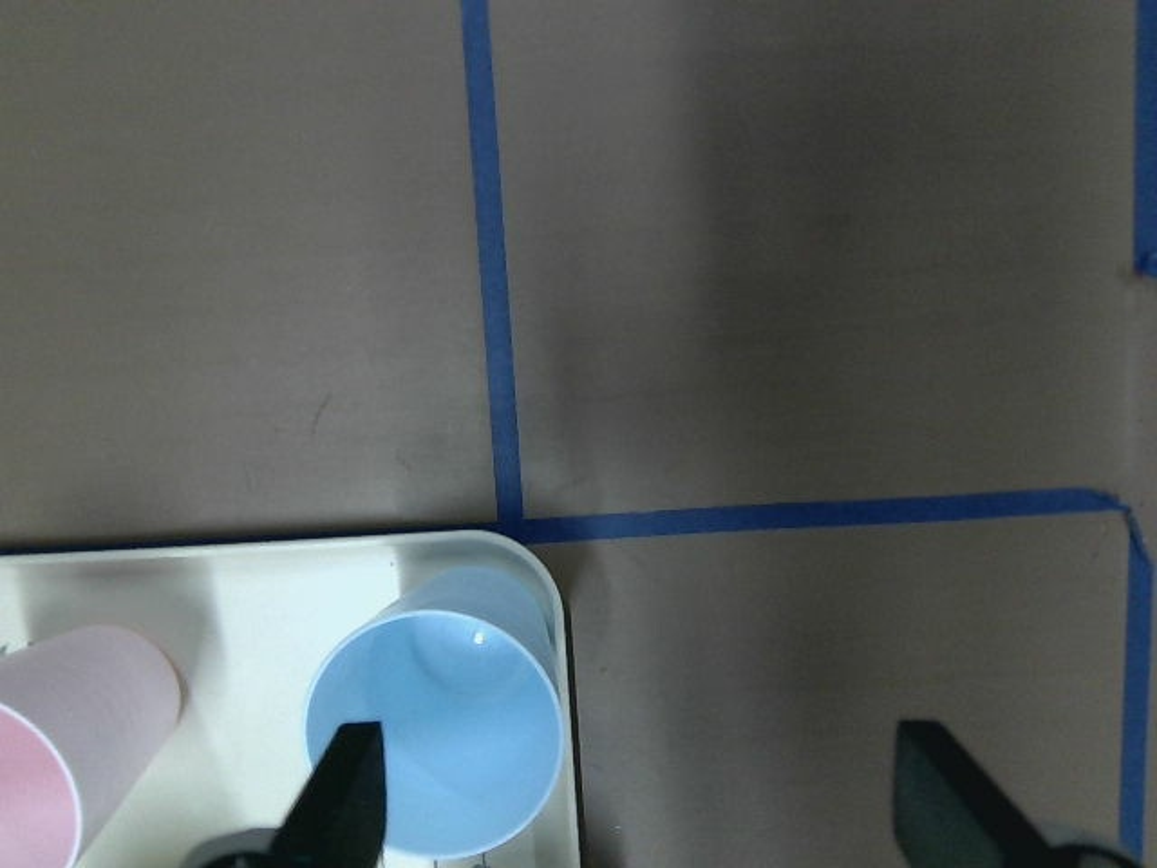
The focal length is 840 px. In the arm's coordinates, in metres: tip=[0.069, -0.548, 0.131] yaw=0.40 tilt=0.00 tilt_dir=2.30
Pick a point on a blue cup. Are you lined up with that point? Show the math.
Blue cup: at (452, 668)
Where the gripper would land: (619, 540)
Gap right in the picture ≈ -0.065 m
Gap up in the picture ≈ -0.049 m
Picture right, in the arm's axes = (cos(yaw), sin(yaw)) = (cos(0.40), sin(0.40)) = (0.921, 0.389)
Picture up, in the arm's axes = (-sin(yaw), cos(yaw)) = (-0.389, 0.921)
Move = gap right · picture right + gap up · picture up = -0.065 · (0.921, 0.389) + (-0.049) · (-0.389, 0.921) = (-0.041, -0.070) m
Goal = tip + move = (0.069, -0.548) + (-0.041, -0.070) = (0.028, -0.618) m
Distance to move = √((-0.041)² + (-0.070)²) = 0.081 m
Lined up (within 0.02 m)? 0.081 ≥ 0.02, so no
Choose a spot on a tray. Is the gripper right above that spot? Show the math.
Tray: at (246, 615)
Where the gripper would land: (619, 540)
Gap right in the picture ≈ -0.145 m
Gap up in the picture ≈ -0.027 m
Picture right, in the arm's axes = (cos(yaw), sin(yaw)) = (cos(0.40), sin(0.40)) = (0.921, 0.389)
Picture up, in the arm's axes = (-sin(yaw), cos(yaw)) = (-0.389, 0.921)
Move = gap right · picture right + gap up · picture up = -0.145 · (0.921, 0.389) + (-0.027) · (-0.389, 0.921) = (-0.123, -0.081) m
Goal = tip + move = (0.069, -0.548) + (-0.123, -0.081) = (-0.054, -0.629) m
Distance to move = √((-0.123)² + (-0.081)²) = 0.147 m
Lined up (within 0.02 m)? 0.147 ≥ 0.02, so no
